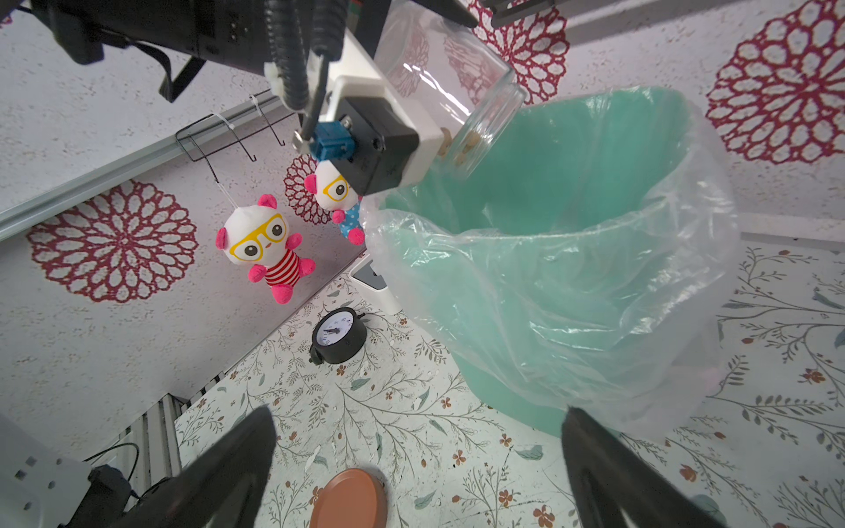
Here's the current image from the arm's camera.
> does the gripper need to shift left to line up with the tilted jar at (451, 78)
No.
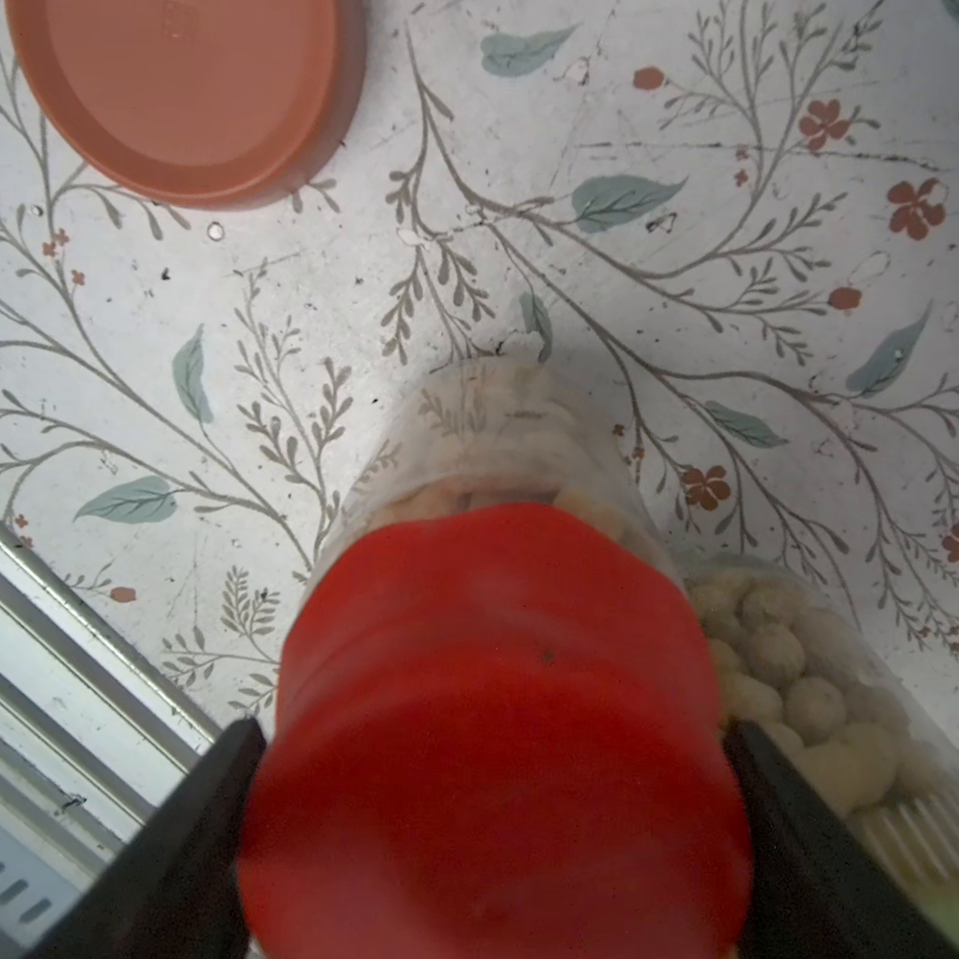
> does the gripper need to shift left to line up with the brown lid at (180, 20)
Yes.
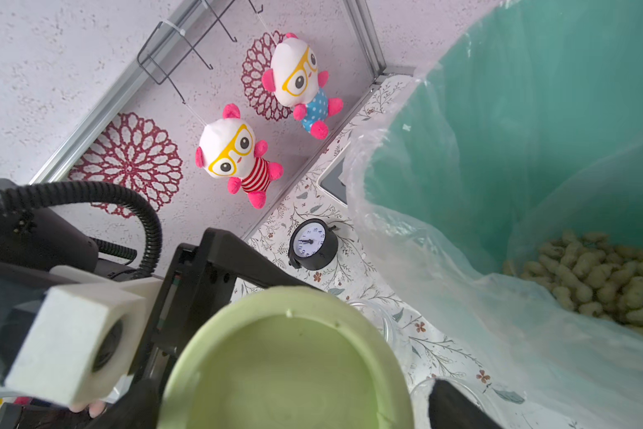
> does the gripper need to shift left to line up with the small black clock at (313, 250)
No.
